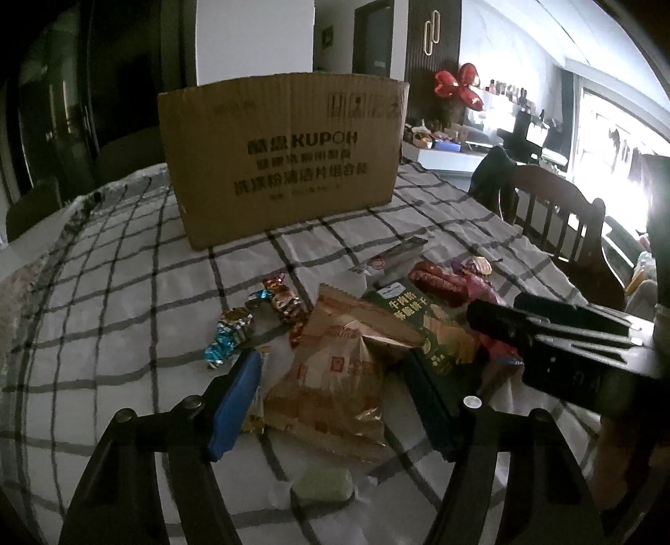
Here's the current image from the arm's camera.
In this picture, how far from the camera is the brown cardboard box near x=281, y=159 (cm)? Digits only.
19.9
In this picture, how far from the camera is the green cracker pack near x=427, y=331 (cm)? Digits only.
13.9
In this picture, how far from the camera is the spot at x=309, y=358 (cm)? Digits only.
11.4
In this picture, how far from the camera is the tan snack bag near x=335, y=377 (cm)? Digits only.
10.8
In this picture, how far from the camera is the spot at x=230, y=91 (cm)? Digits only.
13.8
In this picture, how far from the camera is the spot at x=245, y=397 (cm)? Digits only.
9.2
